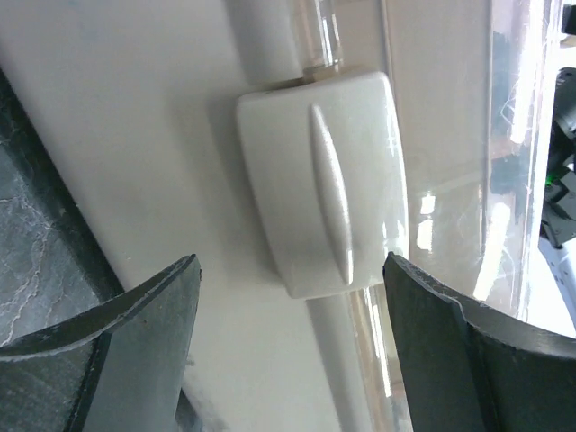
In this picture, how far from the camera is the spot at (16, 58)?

12.3 centimetres

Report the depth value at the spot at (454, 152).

15.0 centimetres

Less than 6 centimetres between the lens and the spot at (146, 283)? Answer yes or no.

no

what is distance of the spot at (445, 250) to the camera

17.3 centimetres

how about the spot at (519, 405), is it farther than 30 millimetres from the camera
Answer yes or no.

yes

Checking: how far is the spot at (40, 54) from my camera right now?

12.1 centimetres

